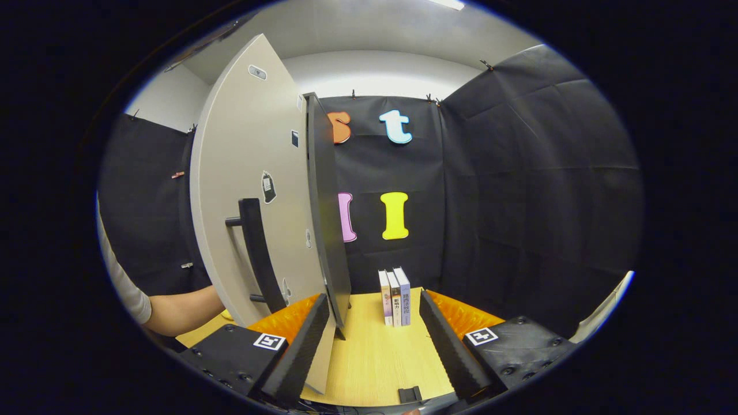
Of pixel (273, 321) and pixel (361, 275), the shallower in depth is pixel (273, 321).
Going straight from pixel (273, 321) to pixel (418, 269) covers 121.2 centimeters.
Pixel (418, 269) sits 117.6 centimeters from the camera.
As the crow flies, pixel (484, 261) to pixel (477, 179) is 51.8 centimeters.
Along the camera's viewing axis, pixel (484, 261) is 86.3 centimeters out.
